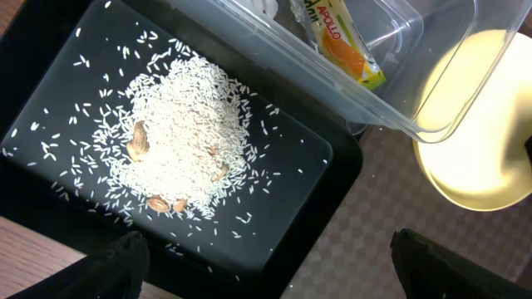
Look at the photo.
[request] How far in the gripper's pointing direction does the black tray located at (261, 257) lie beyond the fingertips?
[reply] It's 12.2 cm.
